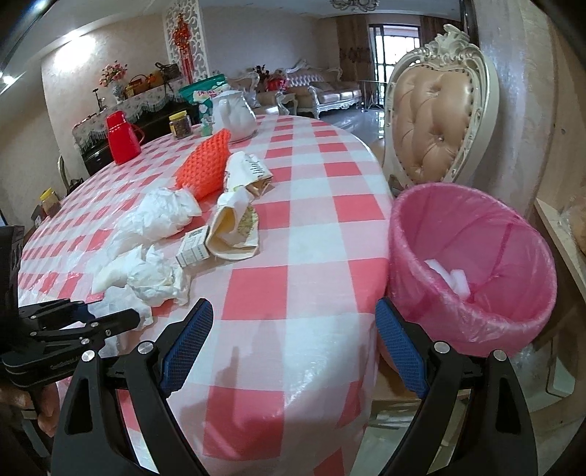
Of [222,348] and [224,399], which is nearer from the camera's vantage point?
[224,399]

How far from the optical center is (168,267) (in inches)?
7.18

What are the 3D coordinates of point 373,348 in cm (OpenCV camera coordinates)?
(6.0, 8.1, 15.2)

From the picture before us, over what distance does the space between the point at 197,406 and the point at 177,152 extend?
2.302 feet

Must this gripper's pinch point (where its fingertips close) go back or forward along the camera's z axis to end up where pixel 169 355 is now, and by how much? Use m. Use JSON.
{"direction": "back", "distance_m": 0.063}

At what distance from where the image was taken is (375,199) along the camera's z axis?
0.915ft

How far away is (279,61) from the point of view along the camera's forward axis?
3.338m

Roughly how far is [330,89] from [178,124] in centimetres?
445.3

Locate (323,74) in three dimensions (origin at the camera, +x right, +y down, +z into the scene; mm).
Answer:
(654, -3865, 4156)

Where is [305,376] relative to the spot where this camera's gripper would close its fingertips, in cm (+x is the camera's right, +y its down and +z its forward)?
(0.6, 5.6, 0.4)

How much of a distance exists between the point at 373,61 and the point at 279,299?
5859 millimetres

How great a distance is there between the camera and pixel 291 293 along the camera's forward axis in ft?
0.616

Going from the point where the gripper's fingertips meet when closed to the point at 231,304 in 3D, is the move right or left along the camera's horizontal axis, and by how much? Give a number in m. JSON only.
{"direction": "left", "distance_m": 0.056}

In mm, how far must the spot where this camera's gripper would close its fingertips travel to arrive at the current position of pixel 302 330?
44

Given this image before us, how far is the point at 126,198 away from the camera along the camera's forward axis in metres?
0.414

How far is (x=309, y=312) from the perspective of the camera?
0.172 m

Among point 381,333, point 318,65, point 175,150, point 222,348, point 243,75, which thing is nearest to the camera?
point 381,333

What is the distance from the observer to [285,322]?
168mm

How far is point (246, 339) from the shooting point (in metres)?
0.159

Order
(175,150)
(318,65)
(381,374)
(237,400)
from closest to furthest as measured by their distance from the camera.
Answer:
1. (237,400)
2. (381,374)
3. (175,150)
4. (318,65)

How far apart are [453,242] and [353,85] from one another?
548.1cm

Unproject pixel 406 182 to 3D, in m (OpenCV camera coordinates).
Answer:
(0.383, -0.205, 0.693)

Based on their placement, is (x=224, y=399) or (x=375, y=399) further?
(x=375, y=399)

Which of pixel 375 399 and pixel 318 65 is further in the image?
pixel 318 65

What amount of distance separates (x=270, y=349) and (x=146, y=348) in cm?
10.2

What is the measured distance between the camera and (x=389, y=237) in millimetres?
221

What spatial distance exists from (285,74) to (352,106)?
194.4 cm
